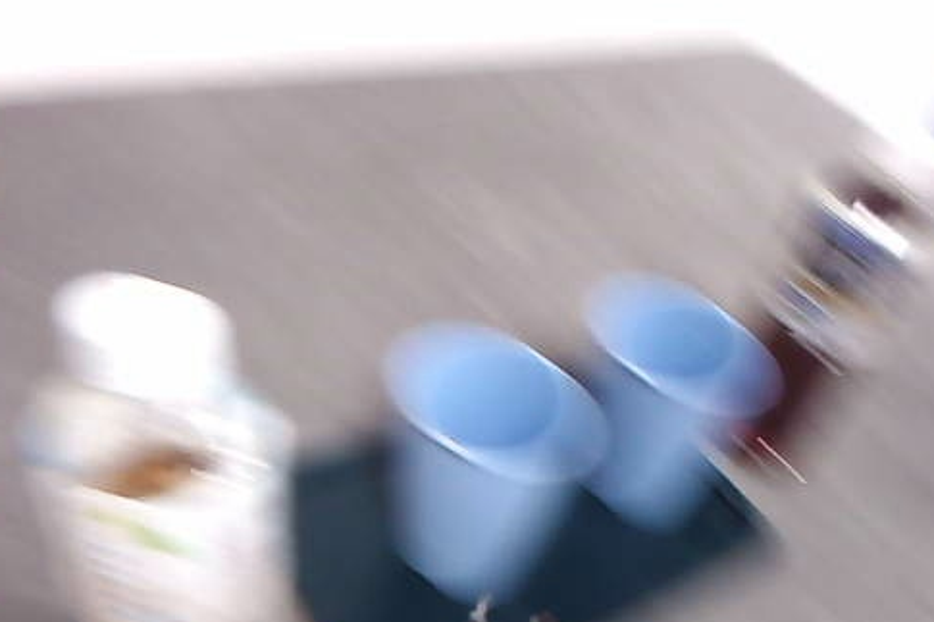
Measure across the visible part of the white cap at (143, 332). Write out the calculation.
True size ≈ 3.3 cm
Edges: (133, 395), (152, 279)
Size in pixels = √((152 - 133)² + (395 - 279)²) = 118 px
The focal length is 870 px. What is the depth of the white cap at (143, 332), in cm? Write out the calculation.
Depth = focal length · true size / size in pixels = 870 · 3.3 / 118 = 24.3 cm
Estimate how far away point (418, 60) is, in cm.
83.5
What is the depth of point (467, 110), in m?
0.792
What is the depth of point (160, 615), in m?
0.288
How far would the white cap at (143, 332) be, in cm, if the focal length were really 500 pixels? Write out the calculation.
Depth = focal length · true size / size in pixels = 500 · 3.3 / 118 = 14.0 cm
